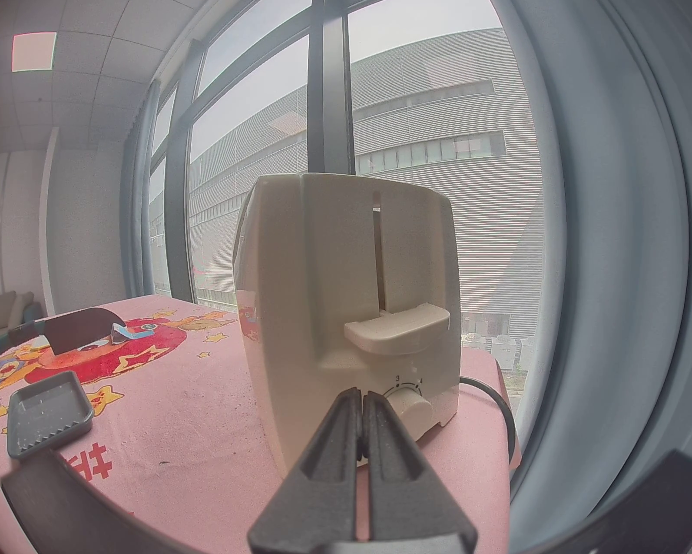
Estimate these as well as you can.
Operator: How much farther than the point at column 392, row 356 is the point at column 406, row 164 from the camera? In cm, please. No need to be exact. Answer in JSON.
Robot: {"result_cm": 44}
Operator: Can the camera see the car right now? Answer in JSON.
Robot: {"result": false}
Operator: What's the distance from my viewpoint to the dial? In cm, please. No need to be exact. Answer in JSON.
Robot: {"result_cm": 10}
